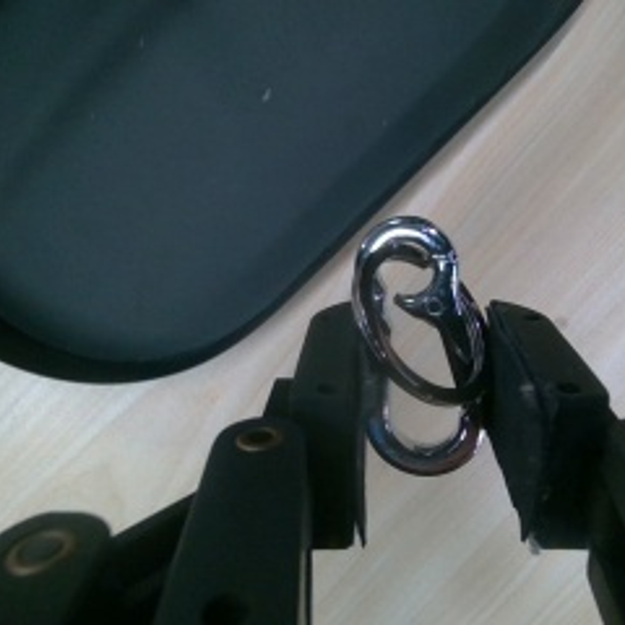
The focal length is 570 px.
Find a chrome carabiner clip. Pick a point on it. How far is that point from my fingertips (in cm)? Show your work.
Where the fingertips would meet: at (423, 345), depth ≈ 11.2 cm
Chrome carabiner clip: at (407, 240), depth ≈ 9.3 cm
Ahead = object depth − fingertip depth = 9.3 − 11.2 = -1.9 cm
Right of the fingertips ≈ -0.4 cm
Down from the fingertips ≈ -1.8 cm
Total distance = √(ahead² + right² + down²) = √((-1.9)² + (-0.4)² + (-1.8)²) = 2.6 cm
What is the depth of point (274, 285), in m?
0.224
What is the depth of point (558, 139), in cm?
22.7
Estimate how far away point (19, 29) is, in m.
0.201
